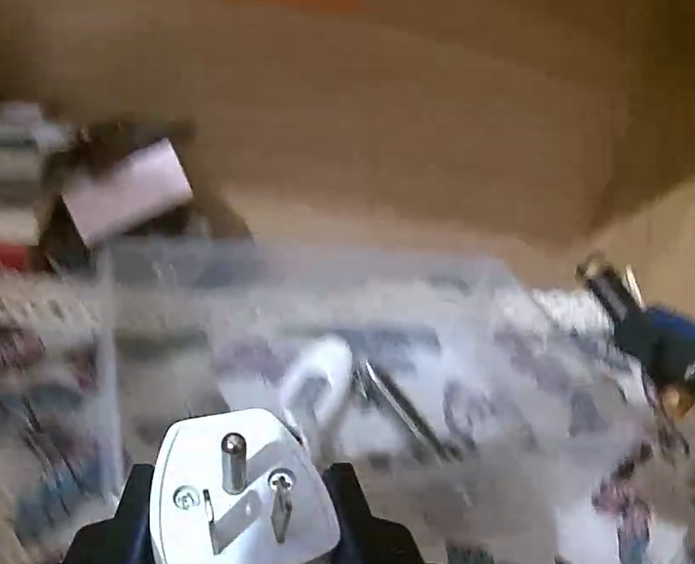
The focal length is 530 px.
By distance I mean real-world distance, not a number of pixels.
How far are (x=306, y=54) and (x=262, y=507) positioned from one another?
0.32 m

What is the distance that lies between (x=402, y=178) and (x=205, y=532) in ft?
1.23

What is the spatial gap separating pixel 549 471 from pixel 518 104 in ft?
1.04

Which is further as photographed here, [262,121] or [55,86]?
[262,121]

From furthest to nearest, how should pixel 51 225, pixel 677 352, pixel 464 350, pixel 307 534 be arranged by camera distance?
pixel 464 350 → pixel 51 225 → pixel 677 352 → pixel 307 534

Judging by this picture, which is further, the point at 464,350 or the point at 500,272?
the point at 464,350

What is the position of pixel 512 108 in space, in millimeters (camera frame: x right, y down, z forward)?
(147, -151, 426)

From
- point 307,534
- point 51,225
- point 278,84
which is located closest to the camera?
point 307,534

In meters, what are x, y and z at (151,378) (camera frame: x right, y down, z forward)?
(-0.108, 0.053, 0.273)

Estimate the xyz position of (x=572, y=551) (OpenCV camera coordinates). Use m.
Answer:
(0.136, 0.145, 0.252)

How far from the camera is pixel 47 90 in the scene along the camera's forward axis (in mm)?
290

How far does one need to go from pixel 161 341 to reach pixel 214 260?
0.199ft

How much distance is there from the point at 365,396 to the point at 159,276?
0.14 m

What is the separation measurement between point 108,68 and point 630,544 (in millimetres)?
450

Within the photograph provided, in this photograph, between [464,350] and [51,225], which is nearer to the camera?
[51,225]

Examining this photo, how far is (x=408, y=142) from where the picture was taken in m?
0.41

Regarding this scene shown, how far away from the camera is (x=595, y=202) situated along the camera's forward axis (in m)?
0.52

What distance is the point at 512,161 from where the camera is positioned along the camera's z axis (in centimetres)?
45.7

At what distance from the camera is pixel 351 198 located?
0.42 meters

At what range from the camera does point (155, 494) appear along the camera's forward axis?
9.5 cm

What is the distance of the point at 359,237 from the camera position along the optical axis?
17.57 inches

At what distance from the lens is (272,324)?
1.123ft

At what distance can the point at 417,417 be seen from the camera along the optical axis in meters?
0.30
